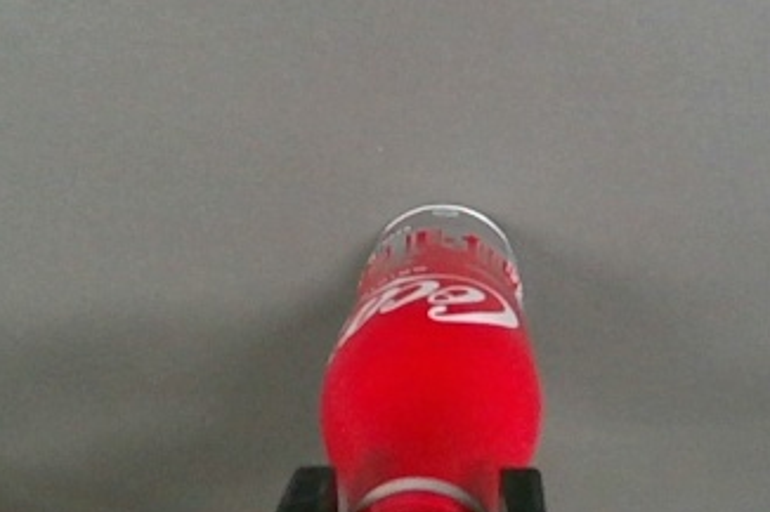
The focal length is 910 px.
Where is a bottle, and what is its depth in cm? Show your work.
Location: (433, 383)
Endpoints: (327, 451), (532, 451)
Size in pixels = 532 - 327 = 205 px
Physical size: about 4.1 cm
Depth = focal length * physical size / size in pixels = 910 * 4.1 / 205 = 18.2 cm
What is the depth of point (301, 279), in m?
0.31
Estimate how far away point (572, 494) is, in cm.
33.4
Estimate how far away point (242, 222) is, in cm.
30.7
